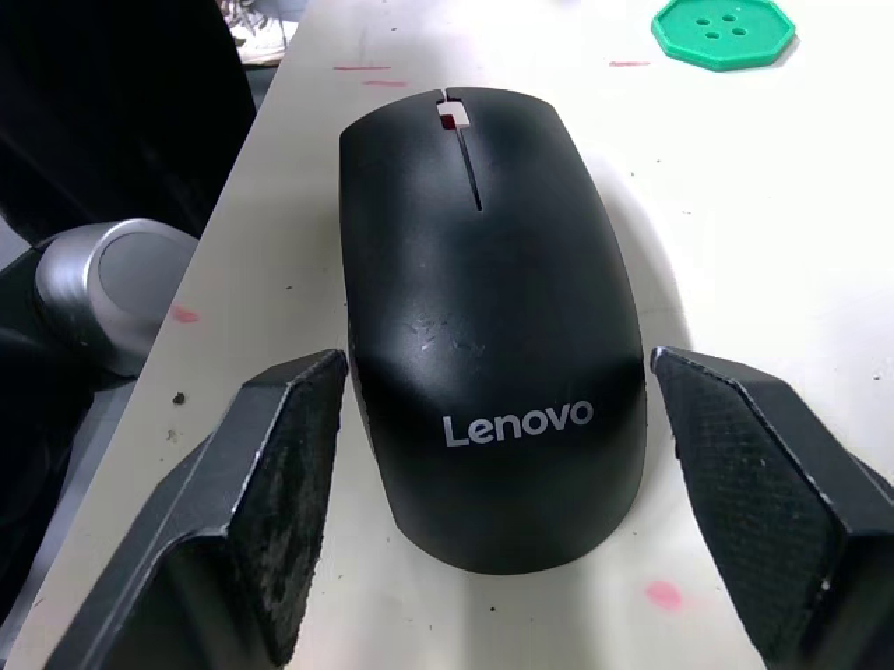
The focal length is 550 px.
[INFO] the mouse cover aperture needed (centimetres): 6.0
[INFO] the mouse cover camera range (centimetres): 10.2
